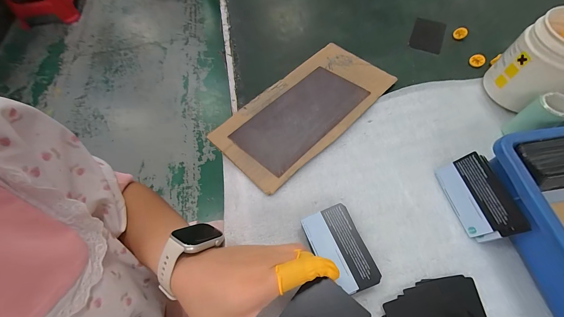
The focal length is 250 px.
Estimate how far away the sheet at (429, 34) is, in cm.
44.4
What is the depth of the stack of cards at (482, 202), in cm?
28.3
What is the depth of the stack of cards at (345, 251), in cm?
27.5
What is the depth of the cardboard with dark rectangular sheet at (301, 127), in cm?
37.4
